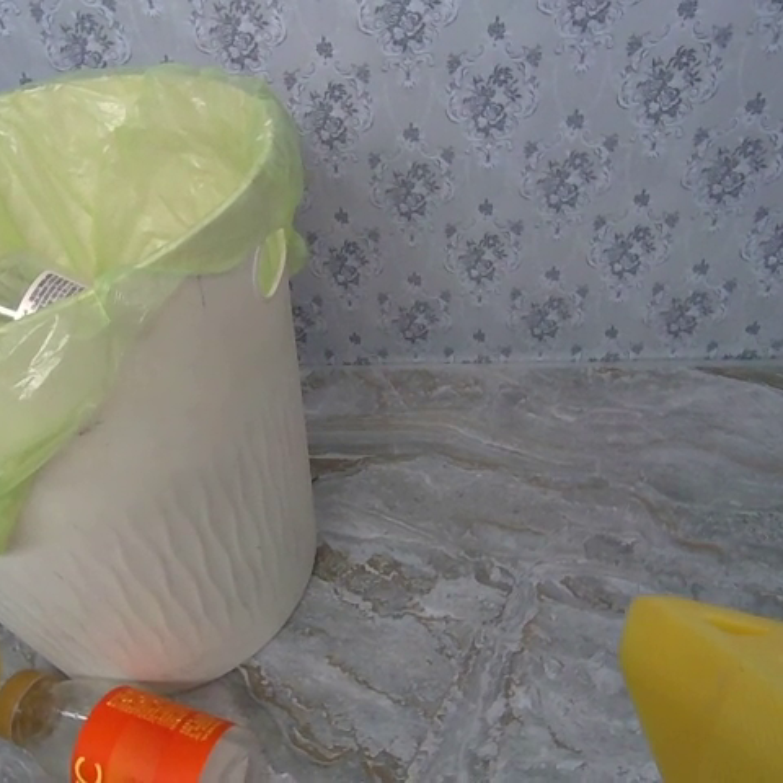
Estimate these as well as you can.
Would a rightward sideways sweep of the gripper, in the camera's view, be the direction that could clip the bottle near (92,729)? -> No
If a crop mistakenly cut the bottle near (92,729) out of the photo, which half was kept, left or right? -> Right
